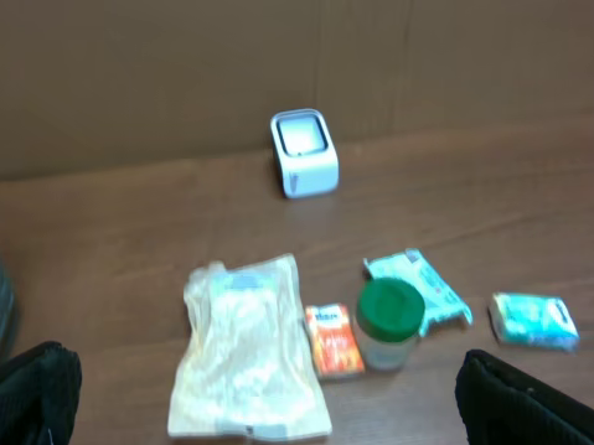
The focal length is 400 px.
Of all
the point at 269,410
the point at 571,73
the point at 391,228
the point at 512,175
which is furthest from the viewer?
the point at 571,73

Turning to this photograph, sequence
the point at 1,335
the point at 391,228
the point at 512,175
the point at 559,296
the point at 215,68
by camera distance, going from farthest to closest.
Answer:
the point at 512,175 > the point at 215,68 > the point at 391,228 > the point at 559,296 > the point at 1,335

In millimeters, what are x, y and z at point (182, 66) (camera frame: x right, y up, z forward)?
(-184, 252, 635)

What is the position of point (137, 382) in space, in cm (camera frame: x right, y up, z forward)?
(-17.8, -17.9, 43.4)

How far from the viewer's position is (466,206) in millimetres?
641

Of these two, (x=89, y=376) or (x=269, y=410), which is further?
(x=89, y=376)

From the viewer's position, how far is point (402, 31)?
0.658 m

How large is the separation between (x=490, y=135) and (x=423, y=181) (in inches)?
8.04

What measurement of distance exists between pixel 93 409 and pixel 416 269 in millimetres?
408

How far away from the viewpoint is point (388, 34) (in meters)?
0.657

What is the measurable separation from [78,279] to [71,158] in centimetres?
29.2

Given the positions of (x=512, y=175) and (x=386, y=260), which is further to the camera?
(x=512, y=175)

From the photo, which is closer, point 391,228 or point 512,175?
point 391,228

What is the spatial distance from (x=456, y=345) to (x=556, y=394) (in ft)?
1.435

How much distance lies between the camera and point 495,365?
0.282 ft

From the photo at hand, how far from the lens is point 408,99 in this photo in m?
0.749

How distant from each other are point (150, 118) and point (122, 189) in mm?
134

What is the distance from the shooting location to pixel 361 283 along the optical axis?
1.753 feet

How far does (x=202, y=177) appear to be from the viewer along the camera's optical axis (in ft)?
2.281

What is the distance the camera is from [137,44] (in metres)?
0.599

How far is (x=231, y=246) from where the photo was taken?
0.580 meters

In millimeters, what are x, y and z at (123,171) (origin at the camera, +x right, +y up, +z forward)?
(-316, 93, 709)

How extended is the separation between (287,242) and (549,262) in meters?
0.353
